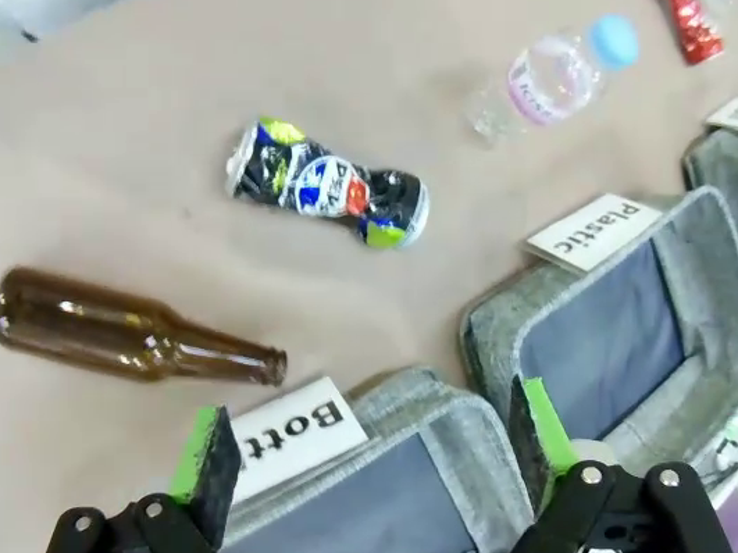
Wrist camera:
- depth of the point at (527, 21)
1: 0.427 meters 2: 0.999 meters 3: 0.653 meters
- 1
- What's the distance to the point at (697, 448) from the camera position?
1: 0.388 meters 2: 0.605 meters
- 1
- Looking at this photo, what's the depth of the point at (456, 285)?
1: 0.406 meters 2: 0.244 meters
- 1
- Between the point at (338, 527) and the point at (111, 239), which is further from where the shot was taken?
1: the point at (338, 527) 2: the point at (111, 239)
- 1
